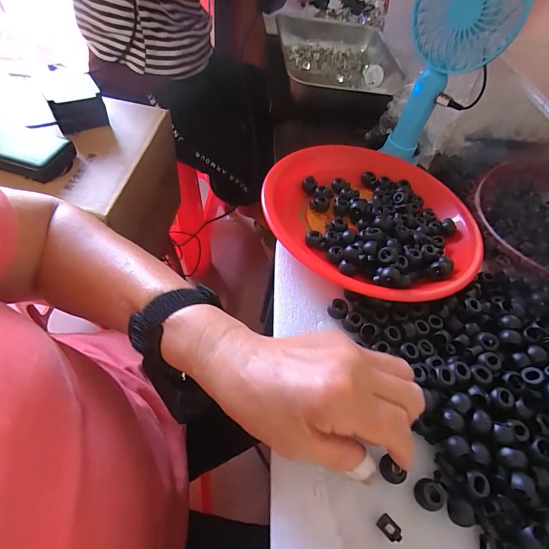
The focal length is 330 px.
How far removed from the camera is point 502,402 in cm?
24.2

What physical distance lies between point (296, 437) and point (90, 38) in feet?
2.687

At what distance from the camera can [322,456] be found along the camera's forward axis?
0.606 feet

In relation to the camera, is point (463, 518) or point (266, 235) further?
point (266, 235)

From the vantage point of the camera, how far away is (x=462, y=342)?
0.904 feet

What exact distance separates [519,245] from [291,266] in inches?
10.05

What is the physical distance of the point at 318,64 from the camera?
60.3 cm

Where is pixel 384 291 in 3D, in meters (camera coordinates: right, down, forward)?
(0.094, 0.014, 0.278)

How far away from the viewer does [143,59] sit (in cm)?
64.9

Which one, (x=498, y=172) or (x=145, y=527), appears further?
(x=498, y=172)

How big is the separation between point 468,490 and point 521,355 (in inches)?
4.79

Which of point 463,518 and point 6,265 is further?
point 6,265

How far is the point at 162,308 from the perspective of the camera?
0.230m

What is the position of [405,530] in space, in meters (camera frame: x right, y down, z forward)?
(0.084, 0.164, 0.209)

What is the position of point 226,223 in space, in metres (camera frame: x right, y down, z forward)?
(-0.195, -0.204, 1.313)

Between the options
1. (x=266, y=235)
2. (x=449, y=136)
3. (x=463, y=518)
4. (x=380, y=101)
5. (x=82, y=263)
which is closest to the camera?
(x=463, y=518)

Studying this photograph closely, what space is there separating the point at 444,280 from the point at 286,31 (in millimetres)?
542

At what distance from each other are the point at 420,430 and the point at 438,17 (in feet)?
1.294

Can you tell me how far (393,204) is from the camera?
0.372 meters

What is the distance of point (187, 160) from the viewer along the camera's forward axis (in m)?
0.778

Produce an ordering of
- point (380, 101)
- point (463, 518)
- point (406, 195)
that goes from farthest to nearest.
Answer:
point (380, 101), point (406, 195), point (463, 518)

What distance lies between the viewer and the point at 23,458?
0.169 meters

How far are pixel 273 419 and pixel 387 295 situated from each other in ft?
0.487
